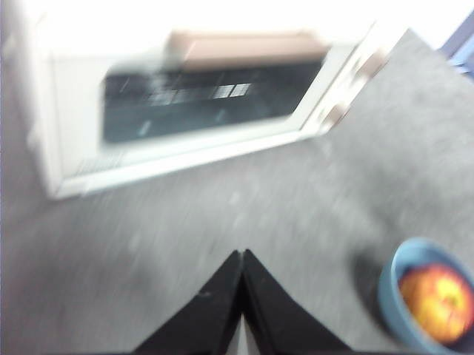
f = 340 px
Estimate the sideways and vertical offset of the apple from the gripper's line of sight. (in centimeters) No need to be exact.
Right by 20cm, down by 16cm.

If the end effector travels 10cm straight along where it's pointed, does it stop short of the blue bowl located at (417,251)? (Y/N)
Y.

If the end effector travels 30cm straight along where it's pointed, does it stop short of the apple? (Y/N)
N.

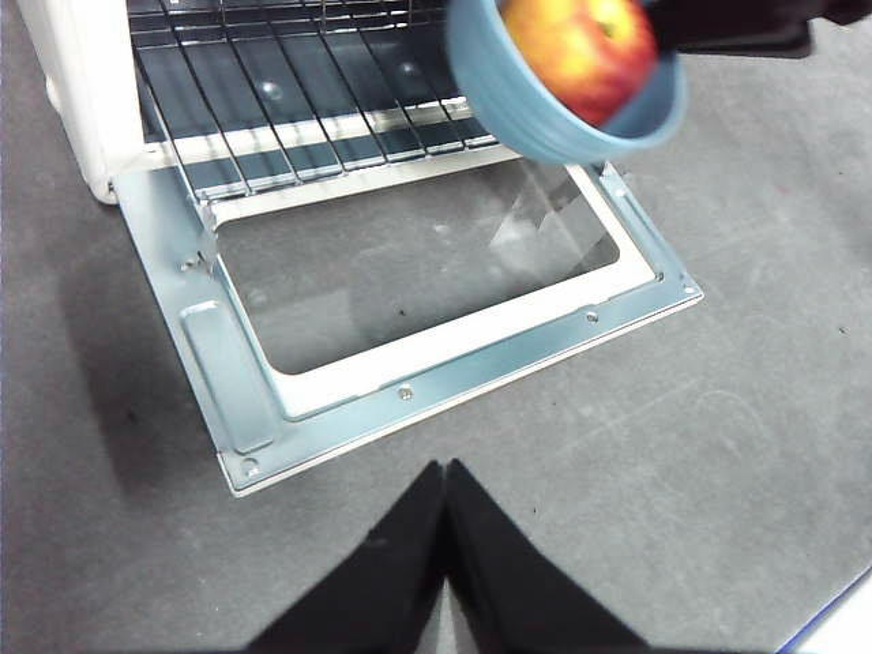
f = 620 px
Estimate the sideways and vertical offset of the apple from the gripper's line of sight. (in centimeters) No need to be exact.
Right by 6cm, up by 9cm.

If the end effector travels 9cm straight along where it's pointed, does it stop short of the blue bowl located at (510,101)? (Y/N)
Y.

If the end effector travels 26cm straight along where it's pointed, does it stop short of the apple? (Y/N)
N.

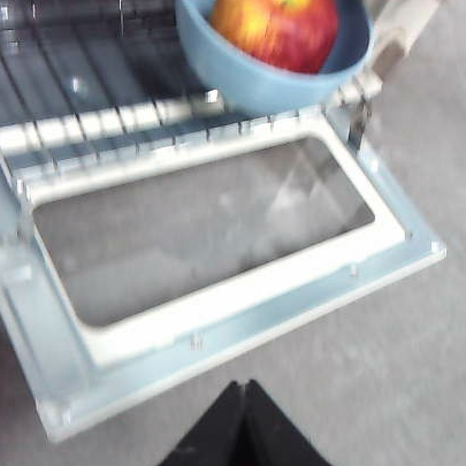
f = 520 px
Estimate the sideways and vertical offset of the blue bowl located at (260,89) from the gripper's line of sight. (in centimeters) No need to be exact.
Right by 1cm, up by 6cm.

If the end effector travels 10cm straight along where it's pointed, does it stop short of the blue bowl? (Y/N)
Y.

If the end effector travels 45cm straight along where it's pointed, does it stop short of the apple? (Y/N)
N.

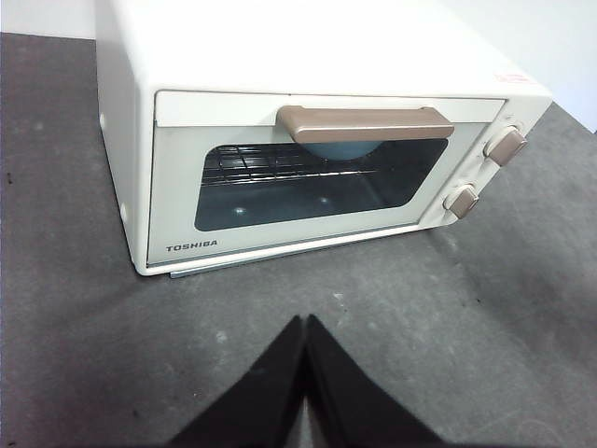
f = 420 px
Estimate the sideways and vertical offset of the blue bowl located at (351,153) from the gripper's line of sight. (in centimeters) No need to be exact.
Right by 4cm, up by 0cm.

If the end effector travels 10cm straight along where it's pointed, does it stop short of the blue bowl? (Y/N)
Y.

